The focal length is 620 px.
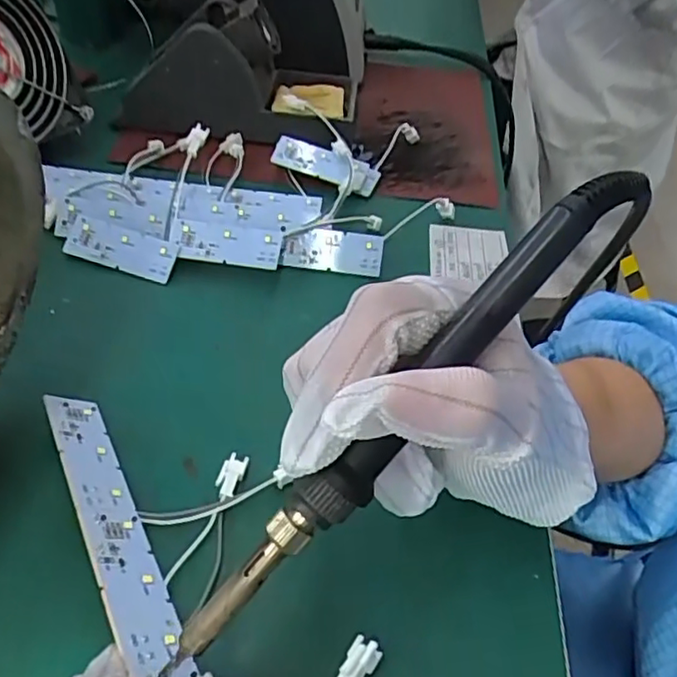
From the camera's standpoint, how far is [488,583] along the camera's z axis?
0.242 m

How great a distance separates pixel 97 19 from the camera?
0.574 metres

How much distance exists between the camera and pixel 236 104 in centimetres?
44.8

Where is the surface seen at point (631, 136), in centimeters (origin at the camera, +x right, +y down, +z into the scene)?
(46.5, -32.0, 99.1)

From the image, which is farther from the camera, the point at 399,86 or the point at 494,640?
the point at 399,86

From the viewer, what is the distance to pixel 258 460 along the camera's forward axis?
27.5 centimetres

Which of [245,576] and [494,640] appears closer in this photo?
[245,576]

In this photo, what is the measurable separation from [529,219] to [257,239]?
2.473 feet

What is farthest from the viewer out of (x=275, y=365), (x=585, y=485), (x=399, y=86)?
(x=399, y=86)

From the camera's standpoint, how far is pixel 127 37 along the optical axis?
55.1 centimetres

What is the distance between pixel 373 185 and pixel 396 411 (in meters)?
0.304

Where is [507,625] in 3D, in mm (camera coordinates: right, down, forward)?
(63, 107, 234)

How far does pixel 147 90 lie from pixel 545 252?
36.8 cm

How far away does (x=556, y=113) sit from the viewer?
3.213ft

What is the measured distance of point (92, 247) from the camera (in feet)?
1.182

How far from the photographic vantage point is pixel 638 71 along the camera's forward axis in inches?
35.27

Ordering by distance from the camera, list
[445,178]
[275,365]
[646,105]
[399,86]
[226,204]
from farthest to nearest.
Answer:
[646,105] > [399,86] > [445,178] > [226,204] > [275,365]

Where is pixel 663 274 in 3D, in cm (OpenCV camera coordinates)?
(91.9, -18.0, 176.8)

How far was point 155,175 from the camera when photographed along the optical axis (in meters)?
0.420

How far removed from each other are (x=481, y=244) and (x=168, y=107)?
24.7 centimetres

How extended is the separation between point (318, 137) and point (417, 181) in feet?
0.258

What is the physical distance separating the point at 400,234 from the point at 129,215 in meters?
0.165

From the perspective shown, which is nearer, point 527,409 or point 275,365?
point 527,409
